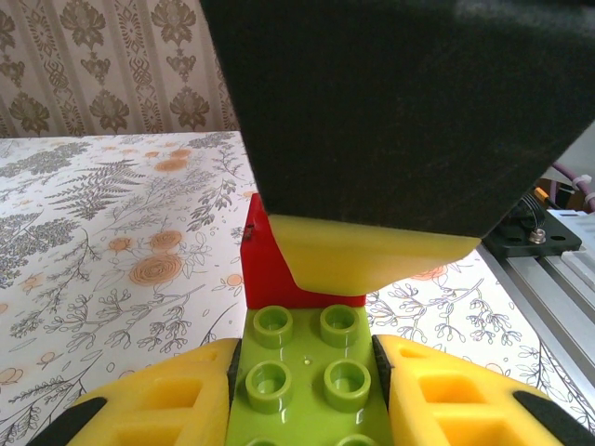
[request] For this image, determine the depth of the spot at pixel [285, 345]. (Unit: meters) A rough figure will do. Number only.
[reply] 0.08
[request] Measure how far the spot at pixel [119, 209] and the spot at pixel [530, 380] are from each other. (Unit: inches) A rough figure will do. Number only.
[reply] 14
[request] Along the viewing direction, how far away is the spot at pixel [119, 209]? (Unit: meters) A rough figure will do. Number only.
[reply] 0.37
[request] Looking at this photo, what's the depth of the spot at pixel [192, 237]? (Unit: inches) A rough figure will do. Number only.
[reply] 13
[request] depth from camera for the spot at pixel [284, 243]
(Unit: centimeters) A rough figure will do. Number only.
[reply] 6
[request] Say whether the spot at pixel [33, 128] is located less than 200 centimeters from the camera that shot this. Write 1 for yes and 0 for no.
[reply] 1
